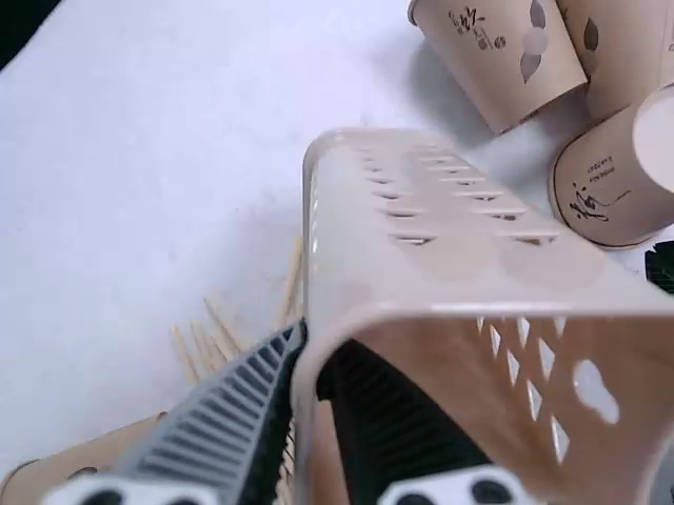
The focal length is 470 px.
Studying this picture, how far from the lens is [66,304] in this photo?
333 mm

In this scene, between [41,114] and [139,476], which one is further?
[41,114]

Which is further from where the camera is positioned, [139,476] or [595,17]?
[595,17]

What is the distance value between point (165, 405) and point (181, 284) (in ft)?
0.259

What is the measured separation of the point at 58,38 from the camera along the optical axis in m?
0.359

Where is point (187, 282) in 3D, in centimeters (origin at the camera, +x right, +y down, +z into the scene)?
(-10.1, 2.0, 32.1)

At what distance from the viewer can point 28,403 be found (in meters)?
0.329

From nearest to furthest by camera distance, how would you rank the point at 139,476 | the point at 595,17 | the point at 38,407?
the point at 139,476, the point at 595,17, the point at 38,407

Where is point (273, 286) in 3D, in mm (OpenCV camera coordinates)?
(-42, 22, 311)

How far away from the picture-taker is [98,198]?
0.339m

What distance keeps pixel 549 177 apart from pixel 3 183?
382 millimetres

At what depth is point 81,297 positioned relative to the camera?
0.332 m

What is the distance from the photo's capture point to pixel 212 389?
9.9 centimetres

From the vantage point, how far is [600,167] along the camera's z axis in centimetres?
22.8

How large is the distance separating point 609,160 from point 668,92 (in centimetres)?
3.5

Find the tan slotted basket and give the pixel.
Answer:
(441,242)

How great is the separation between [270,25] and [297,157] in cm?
9.8

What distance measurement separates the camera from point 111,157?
1.121 feet
